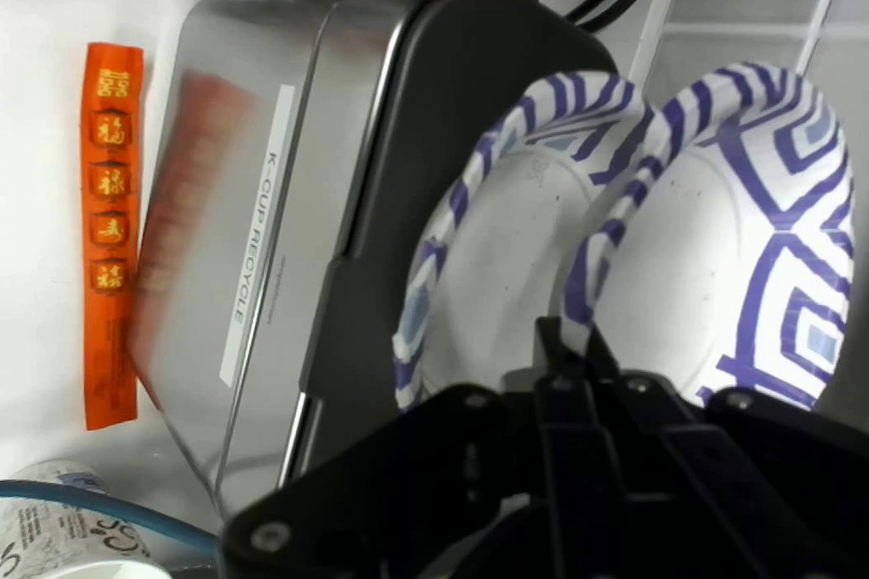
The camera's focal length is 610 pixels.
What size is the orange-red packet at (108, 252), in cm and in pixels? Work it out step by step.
Physical span ≈ 22.2 cm
Edge pixels: (105, 426), (112, 45)
Apparent span = √((112 - 105)² + (426 - 45)²) = 381 px
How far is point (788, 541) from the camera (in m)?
0.076
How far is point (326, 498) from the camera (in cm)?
9.3
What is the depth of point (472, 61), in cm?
19.2
